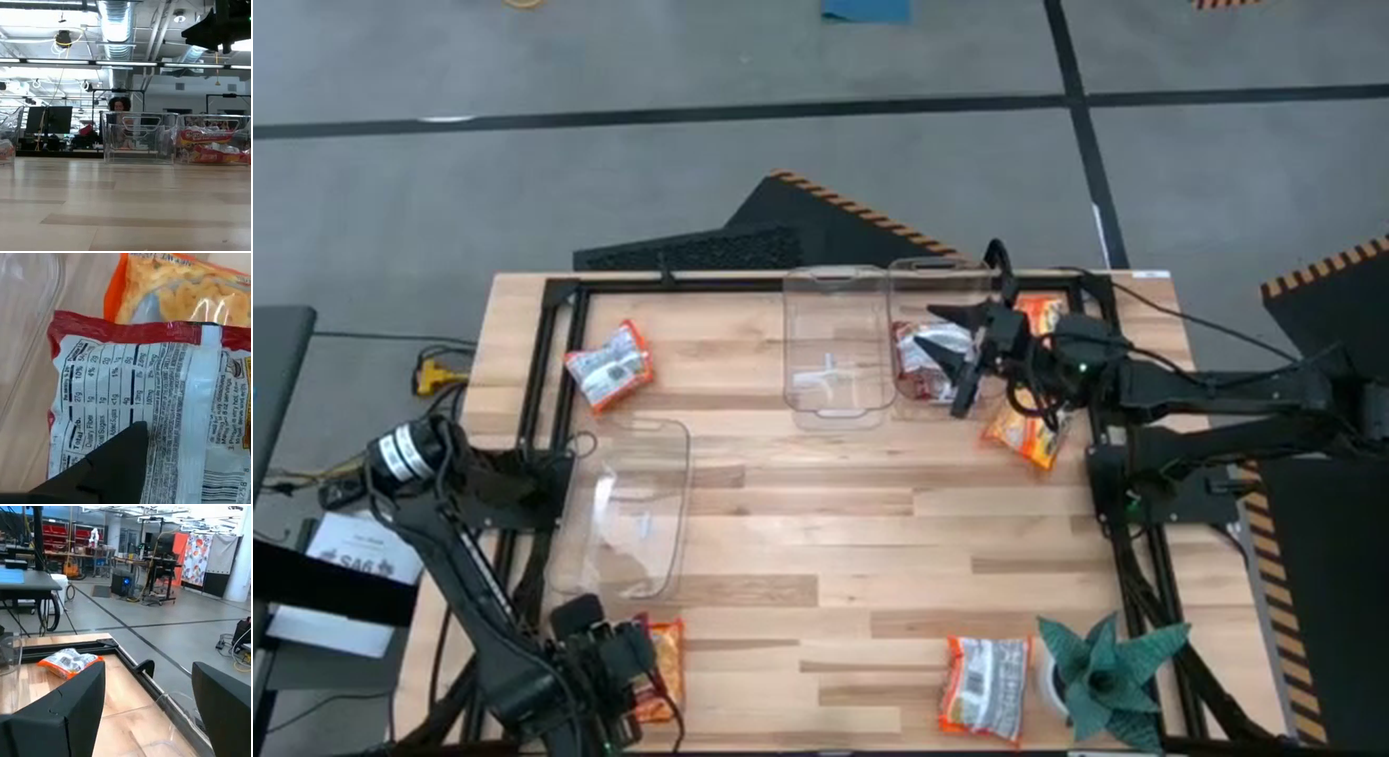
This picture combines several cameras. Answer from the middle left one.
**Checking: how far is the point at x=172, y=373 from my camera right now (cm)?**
10.4 centimetres.

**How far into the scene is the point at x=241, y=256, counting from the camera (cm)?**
15.6 centimetres.

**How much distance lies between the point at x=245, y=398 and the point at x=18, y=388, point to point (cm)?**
13.5 centimetres.

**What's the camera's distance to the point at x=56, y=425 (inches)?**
4.6 inches.

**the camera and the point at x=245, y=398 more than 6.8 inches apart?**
No.

